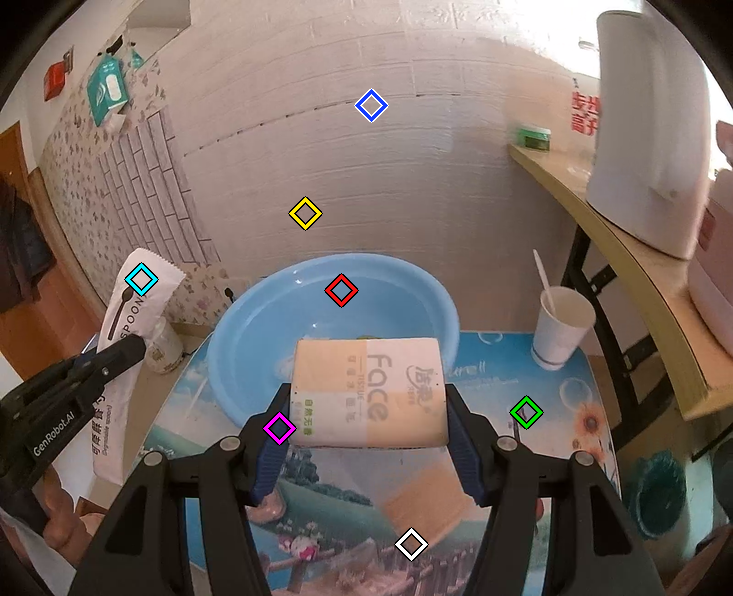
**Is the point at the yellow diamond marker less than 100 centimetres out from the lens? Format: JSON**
{"answer": true}

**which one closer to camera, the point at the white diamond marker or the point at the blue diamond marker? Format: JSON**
{"answer": "point at the white diamond marker"}

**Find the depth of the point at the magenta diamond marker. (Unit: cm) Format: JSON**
{"answer_cm": 9.1}

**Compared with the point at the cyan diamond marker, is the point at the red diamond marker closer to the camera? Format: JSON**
{"answer": false}

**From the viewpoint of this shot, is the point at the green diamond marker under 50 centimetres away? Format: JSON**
{"answer": true}

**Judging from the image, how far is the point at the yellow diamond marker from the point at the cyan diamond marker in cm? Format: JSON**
{"answer_cm": 61.7}

